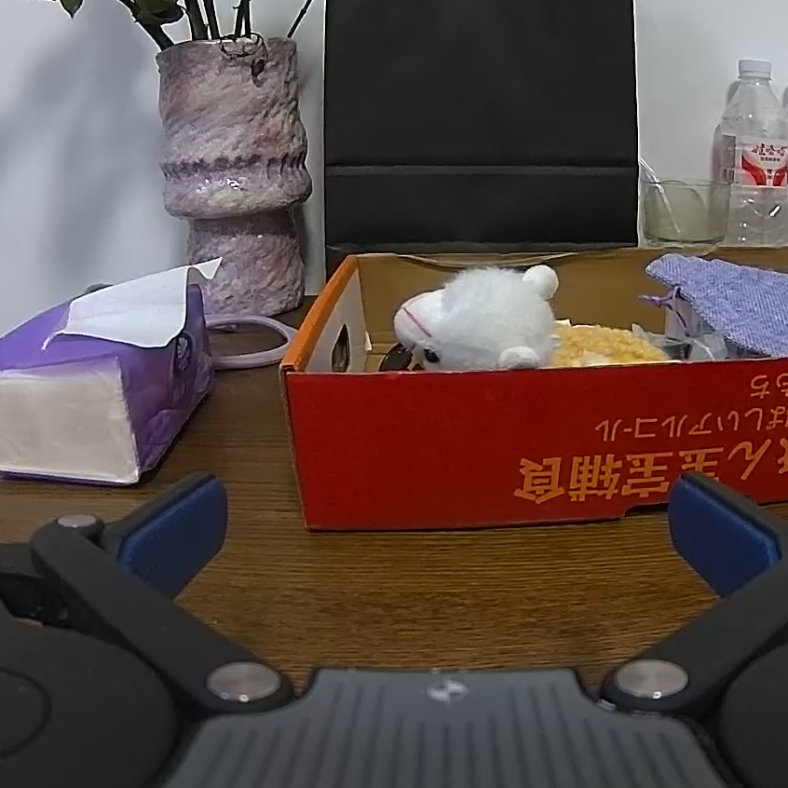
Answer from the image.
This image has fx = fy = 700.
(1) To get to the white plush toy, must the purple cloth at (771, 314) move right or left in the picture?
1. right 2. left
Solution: 2
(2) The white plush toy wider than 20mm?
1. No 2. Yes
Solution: 2
